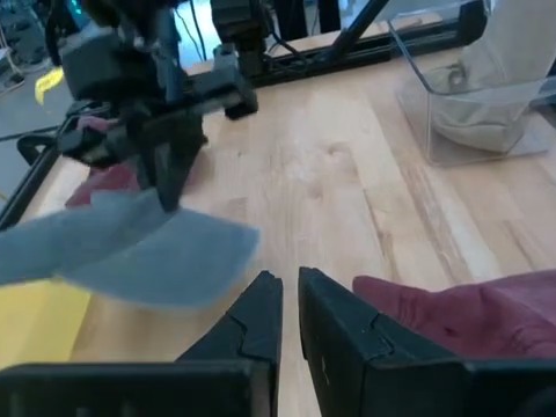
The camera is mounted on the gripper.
what depth is the held hat @ (132, 255) at
27.0 cm
Determine whether the spot at (341, 104) is located at a distance greater than 100 cm from the camera. Return a boolean.
false
Tell me the distance between the camera and the spot at (538, 298).
27.8 cm
Is the spot at (178, 227) more than 73 cm from where the picture was taken? Return a boolean.
false
Need the camera-distance difference: the spot at (328, 161) minus the spot at (469, 205).
9.0 cm
What's the z-distance of the spot at (294, 125) from the camera?
56.8 cm
what is distance between the spot at (538, 298) and the held hat @ (132, 255)
29.4 cm
